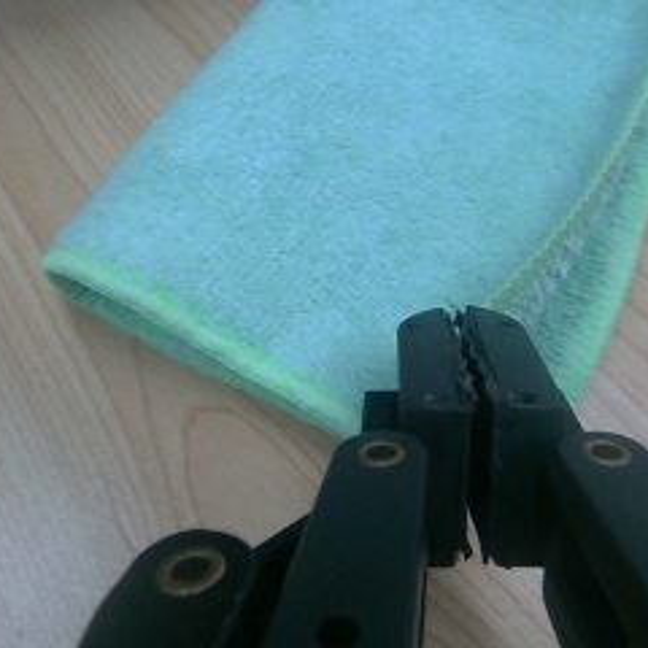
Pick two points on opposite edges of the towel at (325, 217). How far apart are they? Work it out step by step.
Physical size: about 13.7 cm
Opposite edges: (76, 217), (646, 217)
Size in the image = 646 - 76 = 570 px
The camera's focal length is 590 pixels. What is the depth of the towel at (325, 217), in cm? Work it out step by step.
Distance from the camera = focal length * physical size / size in the image = 590 * 13.7 / 570 = 14.2 cm
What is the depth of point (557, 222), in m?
0.140
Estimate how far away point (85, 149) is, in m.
0.165
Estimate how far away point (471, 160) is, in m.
0.152
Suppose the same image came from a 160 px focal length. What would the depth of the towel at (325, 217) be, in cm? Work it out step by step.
Distance from the camera = focal length * physical size / size in the image = 160 * 13.7 / 570 = 3.8 cm
